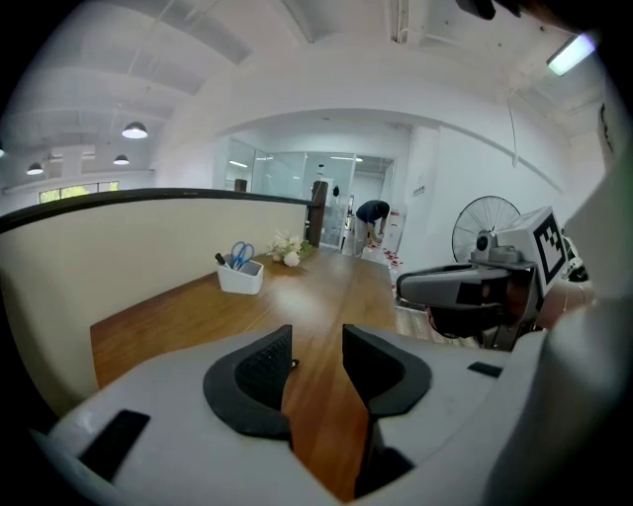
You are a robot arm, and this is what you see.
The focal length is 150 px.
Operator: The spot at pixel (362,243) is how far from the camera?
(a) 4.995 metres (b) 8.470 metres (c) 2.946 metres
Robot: c
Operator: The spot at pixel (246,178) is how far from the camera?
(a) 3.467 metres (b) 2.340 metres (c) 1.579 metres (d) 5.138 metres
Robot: a
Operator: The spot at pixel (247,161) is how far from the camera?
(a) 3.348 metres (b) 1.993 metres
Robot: a
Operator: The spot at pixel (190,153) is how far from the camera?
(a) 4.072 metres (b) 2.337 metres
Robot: b
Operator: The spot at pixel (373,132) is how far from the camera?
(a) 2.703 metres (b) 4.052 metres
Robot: a
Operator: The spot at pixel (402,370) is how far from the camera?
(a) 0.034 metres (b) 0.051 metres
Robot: b
